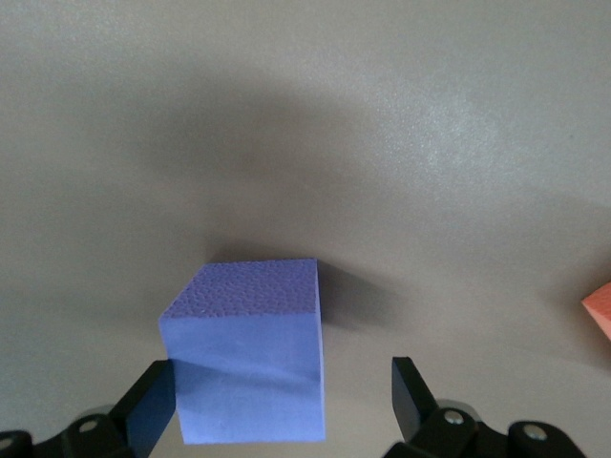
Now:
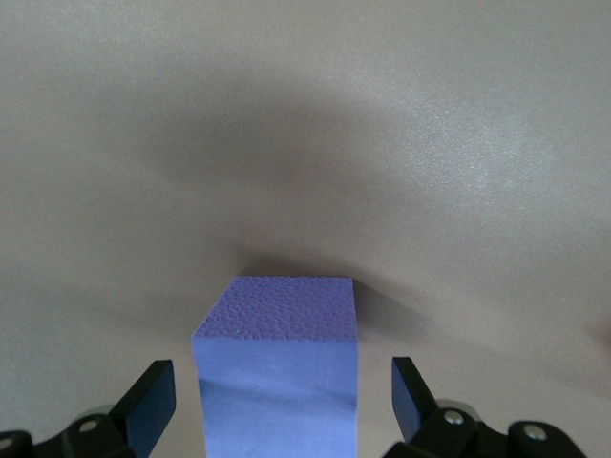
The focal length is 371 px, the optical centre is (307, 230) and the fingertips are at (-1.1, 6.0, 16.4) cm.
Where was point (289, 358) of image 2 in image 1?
[253, 332]
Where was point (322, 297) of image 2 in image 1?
[286, 276]
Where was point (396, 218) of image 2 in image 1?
[355, 198]
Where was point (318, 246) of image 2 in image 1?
[283, 231]
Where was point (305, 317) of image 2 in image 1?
[269, 294]
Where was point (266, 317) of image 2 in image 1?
[231, 297]
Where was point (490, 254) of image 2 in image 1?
[445, 228]
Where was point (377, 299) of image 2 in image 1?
[341, 277]
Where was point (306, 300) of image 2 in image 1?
[271, 280]
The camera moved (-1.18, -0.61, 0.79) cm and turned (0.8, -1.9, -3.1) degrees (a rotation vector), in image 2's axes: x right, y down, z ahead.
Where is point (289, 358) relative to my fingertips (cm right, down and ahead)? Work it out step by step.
In image 1: (253, 332)
Lens distortion: small
Without the rotation = (253, 332) rotated by (-0.8, 1.9, 3.1) degrees = (260, 334)
Shift in x = 260 − 289 = -29 px
Pixels from centre = 260 − 307 = -47 px
Depth = (focal length × move right − pixels from centre × move ahead) ÷ shift = (371 × (-1.18) − (-47) × 0.79) ÷ (-29) = (-437.78 − (-37.13)) ÷ (-29) = -400.65 ÷ (-29) = 13.8 cm
Right of the camera = (x − centre x) × depth ÷ focal length = (289 − 307) × 13.8 ÷ 371 = -0.7 cm
Down from the camera = (y − centre y) × depth ÷ focal length = (358 − 230) × 13.8 ÷ 371 = 4.8 cm
Offset = (right, down, depth) − fingertips = (-0.7, 4.8, 13.8) − (-1.1, 6.0, 16.4) = (0.4, -1.2, -2.6) cm
Between the fingers? maybe
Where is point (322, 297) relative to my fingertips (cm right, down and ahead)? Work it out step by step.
In image 1: (286, 276)
Lens distortion: small
Without the rotation = (286, 276) rotated by (-0.8, 1.9, 3.1) degrees = (296, 280)
Shift in x = 296 − 322 = -26 px
Pixels from centre = 296 − 307 = -11 px
Depth = (focal length × move right − pixels from centre × move ahead) ÷ shift = (371 × (-1.18) − (-11) × 0.79) ÷ (-26) = (-437.78 − (-8.69)) ÷ (-26) = -429.09 ÷ (-26) = 16.5 cm
Right of the camera = (x − centre x) × depth ÷ focal length = (322 − 307) × 16.5 ÷ 371 = 0.7 cm
Down from the camera = (y − centre y) × depth ÷ focal length = (297 − 230) × 16.5 ÷ 371 = 3.0 cm
Offset = (right, down, depth) − fingertips = (0.7, 3.0, 16.5) − (-1.1, 6.0, 16.4) = (1.8, -3.0, 0.1) cm
Between the fingers? no
